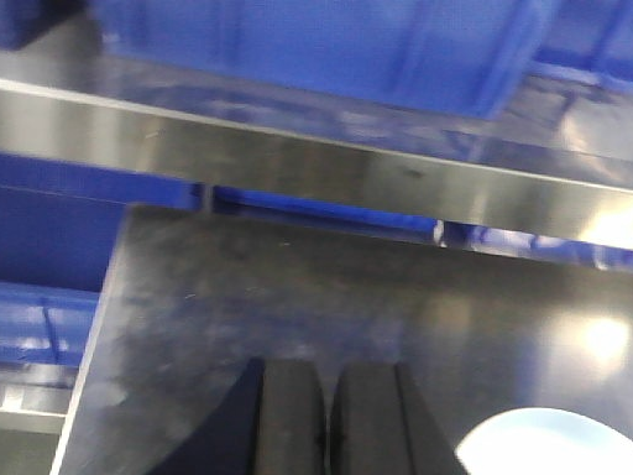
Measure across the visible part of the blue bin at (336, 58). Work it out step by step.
Physical size ≈ 24.8 cm
Endpoints: (147, 58), (529, 58)
Apparent size = 529 - 147 = 382 px
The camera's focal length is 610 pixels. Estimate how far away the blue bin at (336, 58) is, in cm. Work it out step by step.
Distance = focal length · physical size / apparent size = 610 · 24.8 / 382 = 39.6 cm
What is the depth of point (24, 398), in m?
0.793
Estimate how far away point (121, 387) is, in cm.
39.3
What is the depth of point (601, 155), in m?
0.481
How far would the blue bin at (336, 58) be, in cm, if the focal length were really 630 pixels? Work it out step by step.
Distance = focal length · physical size / apparent size = 630 · 24.8 / 382 = 40.9 cm
